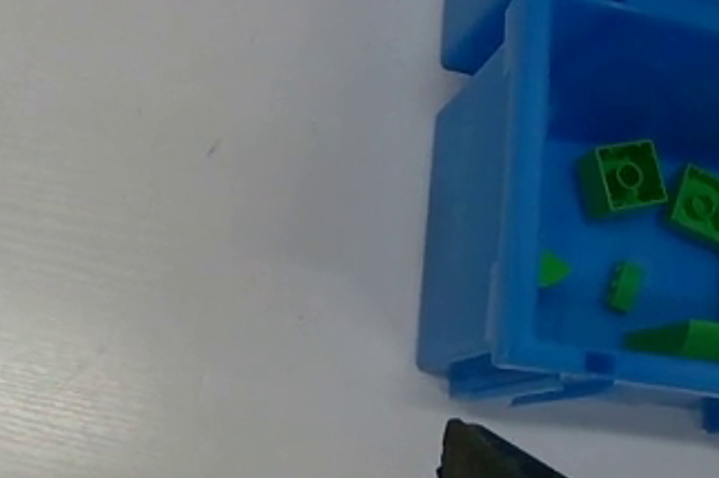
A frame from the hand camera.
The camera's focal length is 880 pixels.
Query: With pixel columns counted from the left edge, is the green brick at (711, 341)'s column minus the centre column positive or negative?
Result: Positive
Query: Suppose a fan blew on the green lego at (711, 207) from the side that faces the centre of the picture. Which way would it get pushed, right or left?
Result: Right
